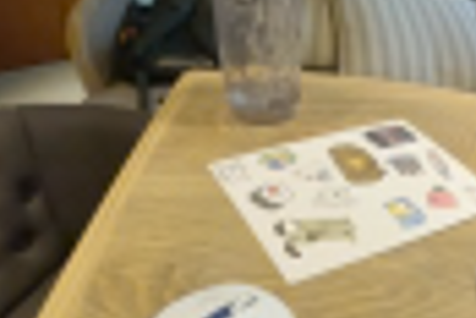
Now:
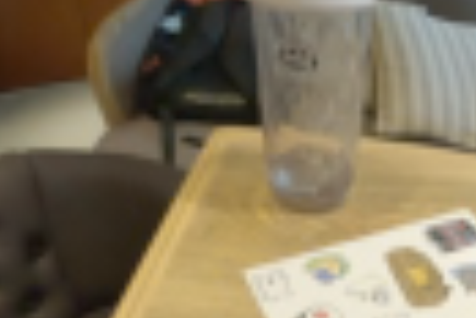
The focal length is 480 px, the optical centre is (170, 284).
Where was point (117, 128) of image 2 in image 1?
[96, 94]
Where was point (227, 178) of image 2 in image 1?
[194, 104]
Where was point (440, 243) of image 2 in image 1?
[376, 141]
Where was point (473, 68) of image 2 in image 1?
[430, 27]
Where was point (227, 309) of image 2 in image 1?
[195, 191]
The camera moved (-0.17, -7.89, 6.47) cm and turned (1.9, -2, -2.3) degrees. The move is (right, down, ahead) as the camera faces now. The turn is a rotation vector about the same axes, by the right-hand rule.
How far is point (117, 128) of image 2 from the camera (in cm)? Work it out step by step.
Same point in image 1: (96, 94)
Lens distortion: too large to triangulate
Depth by eye ≈ 110.0 cm
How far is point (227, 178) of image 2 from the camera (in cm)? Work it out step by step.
Same point in image 1: (194, 104)
Lens distortion: too large to triangulate
Depth by eye ≈ 44.3 cm
